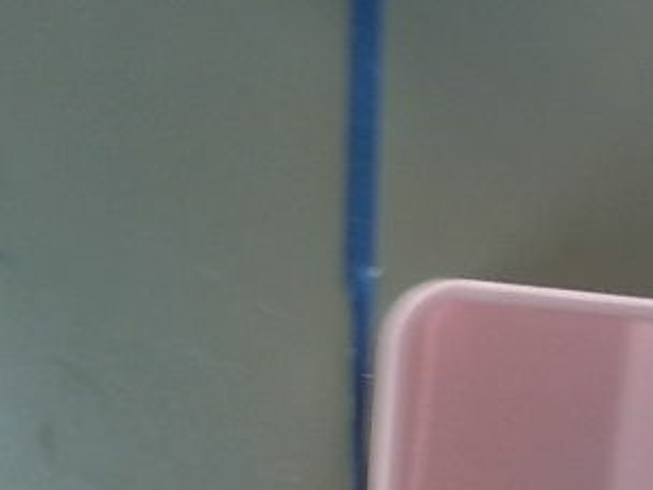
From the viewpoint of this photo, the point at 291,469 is 30.4 centimetres away.
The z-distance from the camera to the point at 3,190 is 31.1 centimetres.
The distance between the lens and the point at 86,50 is 30.7 centimetres.
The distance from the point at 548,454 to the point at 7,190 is 18.0 centimetres.
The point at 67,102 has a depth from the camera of 30.8 centimetres.
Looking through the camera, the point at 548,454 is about 29.2 centimetres away.
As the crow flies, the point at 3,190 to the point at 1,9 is 5.2 centimetres.
